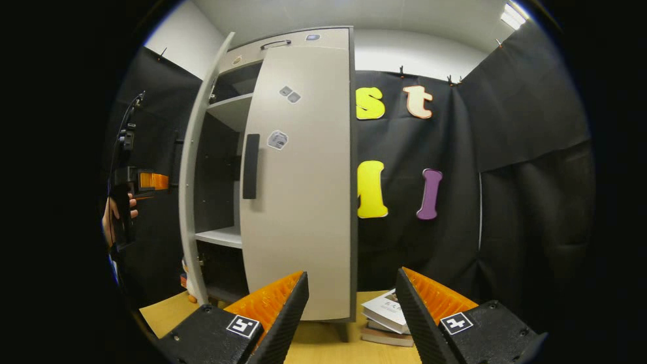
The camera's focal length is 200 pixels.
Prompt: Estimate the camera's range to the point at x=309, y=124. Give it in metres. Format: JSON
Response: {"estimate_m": 0.380}

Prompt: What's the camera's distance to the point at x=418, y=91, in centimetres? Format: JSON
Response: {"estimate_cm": 90.8}

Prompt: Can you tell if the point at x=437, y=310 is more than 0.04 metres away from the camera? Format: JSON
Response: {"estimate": true}

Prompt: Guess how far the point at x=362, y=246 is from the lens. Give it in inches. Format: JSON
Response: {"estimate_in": 33.9}

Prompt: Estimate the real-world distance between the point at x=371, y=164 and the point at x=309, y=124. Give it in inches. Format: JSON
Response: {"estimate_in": 22.4}

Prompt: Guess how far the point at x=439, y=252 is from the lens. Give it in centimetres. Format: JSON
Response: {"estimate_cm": 81.8}

